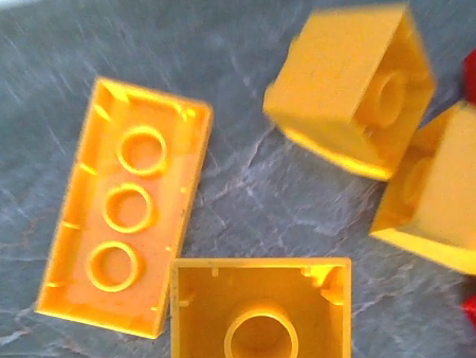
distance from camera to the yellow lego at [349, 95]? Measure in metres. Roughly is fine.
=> 0.10
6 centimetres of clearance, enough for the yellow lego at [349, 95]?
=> Yes
